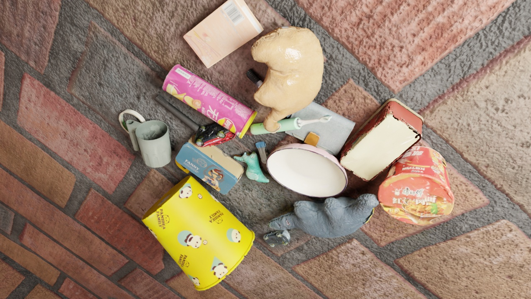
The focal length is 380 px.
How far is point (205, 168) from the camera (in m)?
0.981
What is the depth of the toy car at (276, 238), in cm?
112.5
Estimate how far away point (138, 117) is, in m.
1.050
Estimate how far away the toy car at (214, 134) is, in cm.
93.7
